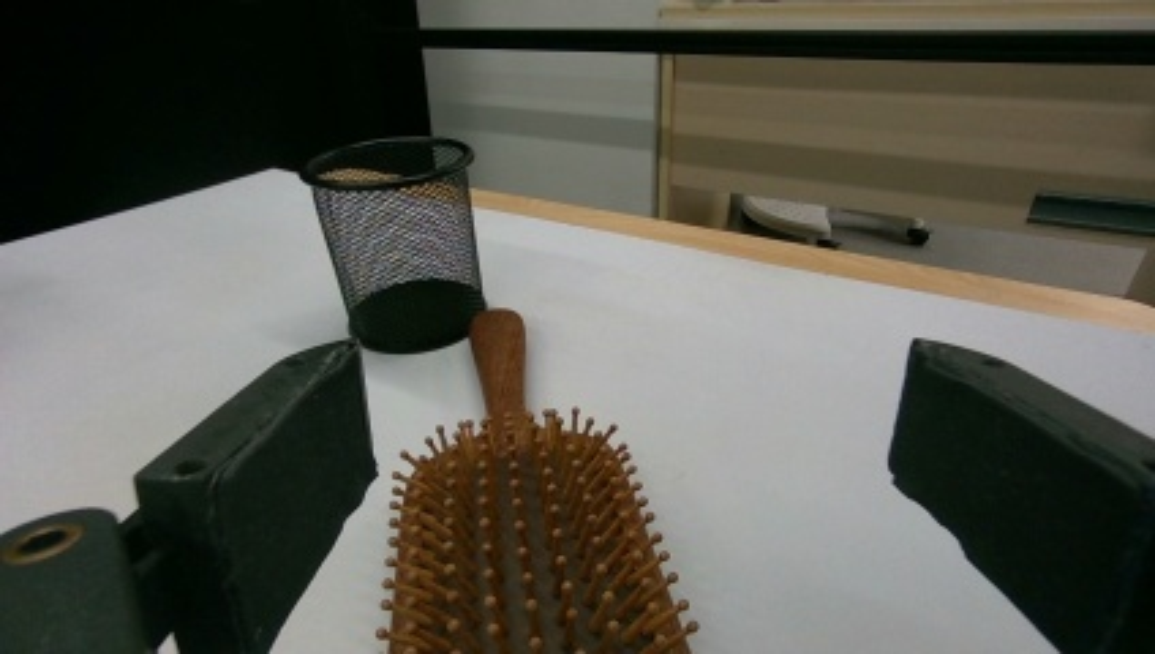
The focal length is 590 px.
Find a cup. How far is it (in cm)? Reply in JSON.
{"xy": [390, 183], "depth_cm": 28.1}
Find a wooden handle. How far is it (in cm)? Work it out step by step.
Pixel: (499, 328)
Endpoints: (475, 362), (524, 362)
Size in pixels = 524 − 475 = 49 px
Physical size ≈ 2.5 cm
Depth = focal length × physical size / size in pixels = 590 × 2.5 / 49 = 30.1 cm
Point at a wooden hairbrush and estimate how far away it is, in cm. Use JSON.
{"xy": [502, 480], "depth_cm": 20.3}
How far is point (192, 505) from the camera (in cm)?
6.0
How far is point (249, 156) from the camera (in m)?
1.20
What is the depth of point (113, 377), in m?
0.32
